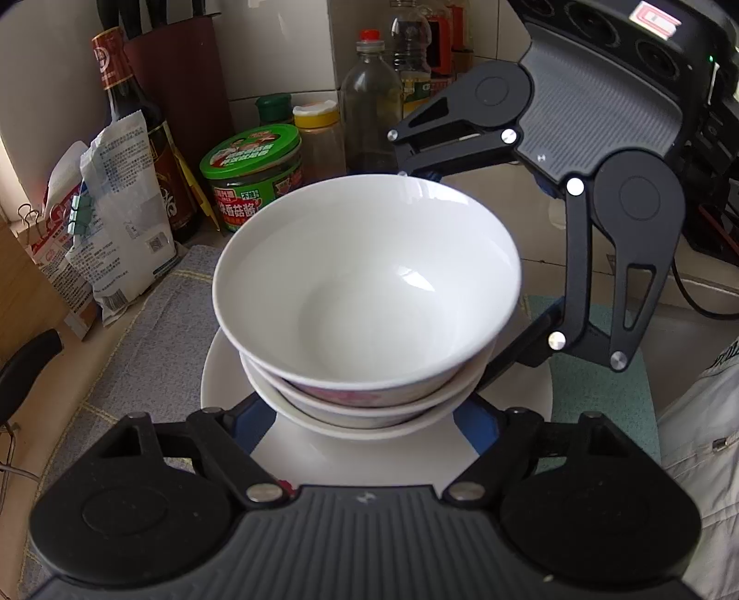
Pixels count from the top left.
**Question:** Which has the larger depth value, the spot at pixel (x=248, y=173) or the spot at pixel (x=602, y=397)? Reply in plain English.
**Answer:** Of the spot at pixel (x=248, y=173) and the spot at pixel (x=602, y=397), the more distant from the viewpoint is the spot at pixel (x=248, y=173).

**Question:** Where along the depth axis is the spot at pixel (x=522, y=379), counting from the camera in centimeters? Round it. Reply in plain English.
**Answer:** The picture puts the spot at pixel (x=522, y=379) at a depth of 16 centimeters.

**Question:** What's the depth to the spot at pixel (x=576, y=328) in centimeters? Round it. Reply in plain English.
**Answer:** Relative to the camera, the spot at pixel (x=576, y=328) sits at a depth of 11 centimeters.

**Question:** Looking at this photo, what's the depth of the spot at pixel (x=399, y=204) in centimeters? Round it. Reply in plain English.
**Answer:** The spot at pixel (x=399, y=204) lies at roughly 15 centimeters from the camera.

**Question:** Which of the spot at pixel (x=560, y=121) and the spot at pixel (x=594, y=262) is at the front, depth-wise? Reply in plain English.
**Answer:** Between the spot at pixel (x=560, y=121) and the spot at pixel (x=594, y=262), the lens is nearest to the spot at pixel (x=560, y=121).

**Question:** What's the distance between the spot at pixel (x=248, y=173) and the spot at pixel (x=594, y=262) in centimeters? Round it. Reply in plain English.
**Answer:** The actual distance between the spot at pixel (x=248, y=173) and the spot at pixel (x=594, y=262) is close to 32 centimeters.

